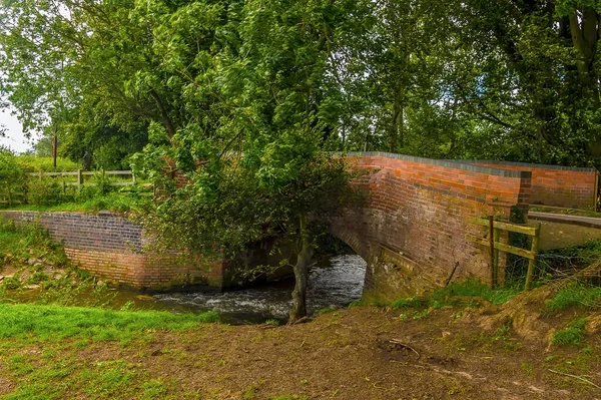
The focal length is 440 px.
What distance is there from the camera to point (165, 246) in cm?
926

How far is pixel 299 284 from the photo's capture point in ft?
30.5

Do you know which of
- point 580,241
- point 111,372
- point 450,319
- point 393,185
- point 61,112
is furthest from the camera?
point 61,112

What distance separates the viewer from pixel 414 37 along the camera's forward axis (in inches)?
516

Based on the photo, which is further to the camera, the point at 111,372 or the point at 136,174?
the point at 136,174

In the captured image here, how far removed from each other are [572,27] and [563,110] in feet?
7.59

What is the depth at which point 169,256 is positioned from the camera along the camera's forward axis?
1234 centimetres

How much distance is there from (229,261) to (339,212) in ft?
14.1

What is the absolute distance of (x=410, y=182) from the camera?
8867mm

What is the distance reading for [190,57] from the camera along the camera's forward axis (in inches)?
285

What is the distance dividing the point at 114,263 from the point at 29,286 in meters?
2.18

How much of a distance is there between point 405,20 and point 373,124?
3241 millimetres

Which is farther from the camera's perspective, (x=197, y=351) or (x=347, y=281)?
(x=347, y=281)

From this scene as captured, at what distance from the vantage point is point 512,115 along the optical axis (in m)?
13.3

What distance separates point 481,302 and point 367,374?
2699 millimetres

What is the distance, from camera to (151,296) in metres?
12.1

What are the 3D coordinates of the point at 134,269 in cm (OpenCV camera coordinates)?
(-471, 196, 1254)

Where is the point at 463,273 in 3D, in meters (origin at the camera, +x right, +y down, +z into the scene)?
(2.80, 1.26, 7.60)

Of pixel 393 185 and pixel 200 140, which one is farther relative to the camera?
pixel 393 185

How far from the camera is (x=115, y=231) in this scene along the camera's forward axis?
1290 centimetres

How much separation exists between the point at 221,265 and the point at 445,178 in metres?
7.09

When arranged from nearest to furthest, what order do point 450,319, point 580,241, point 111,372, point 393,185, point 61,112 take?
point 111,372, point 450,319, point 580,241, point 393,185, point 61,112

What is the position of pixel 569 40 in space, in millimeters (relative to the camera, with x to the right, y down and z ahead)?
(7388, -4375, 12125)
